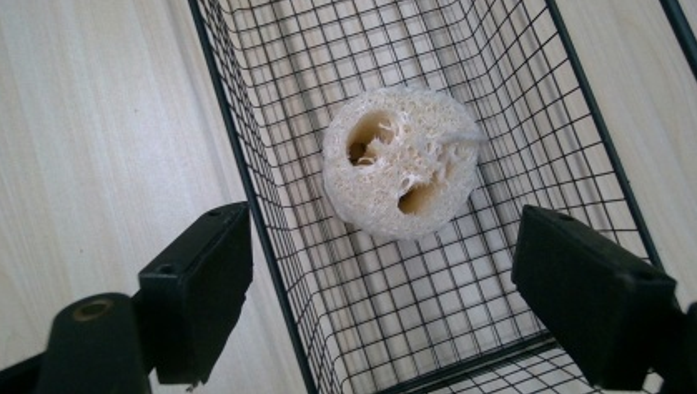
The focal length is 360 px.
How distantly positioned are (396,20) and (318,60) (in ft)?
0.187

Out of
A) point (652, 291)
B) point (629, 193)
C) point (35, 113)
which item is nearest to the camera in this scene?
point (652, 291)

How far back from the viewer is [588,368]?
0.072 m

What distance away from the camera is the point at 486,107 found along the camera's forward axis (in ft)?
0.749

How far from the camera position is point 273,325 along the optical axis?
21.2cm

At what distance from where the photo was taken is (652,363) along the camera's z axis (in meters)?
0.064

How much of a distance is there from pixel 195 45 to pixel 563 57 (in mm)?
235

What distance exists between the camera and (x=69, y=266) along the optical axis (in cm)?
21.2

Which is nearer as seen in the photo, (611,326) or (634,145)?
(611,326)

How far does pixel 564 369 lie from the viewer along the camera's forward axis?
21.1 cm

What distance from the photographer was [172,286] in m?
0.062

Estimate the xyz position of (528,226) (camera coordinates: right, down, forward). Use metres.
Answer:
(0.046, 0.008, 0.092)

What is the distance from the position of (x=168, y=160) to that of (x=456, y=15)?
0.204m

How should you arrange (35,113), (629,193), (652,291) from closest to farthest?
(652,291) < (629,193) < (35,113)

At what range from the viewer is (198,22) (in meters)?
0.145

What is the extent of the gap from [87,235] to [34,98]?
93mm

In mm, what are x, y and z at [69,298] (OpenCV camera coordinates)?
(-164, 60, 210)

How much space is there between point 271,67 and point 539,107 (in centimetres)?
17.1

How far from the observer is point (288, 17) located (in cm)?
23.0

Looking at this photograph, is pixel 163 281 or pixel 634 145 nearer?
pixel 163 281

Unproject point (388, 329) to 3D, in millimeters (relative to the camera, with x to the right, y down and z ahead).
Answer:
(23, 78, 213)

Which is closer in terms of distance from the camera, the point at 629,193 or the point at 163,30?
the point at 629,193

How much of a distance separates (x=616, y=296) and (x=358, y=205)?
93mm
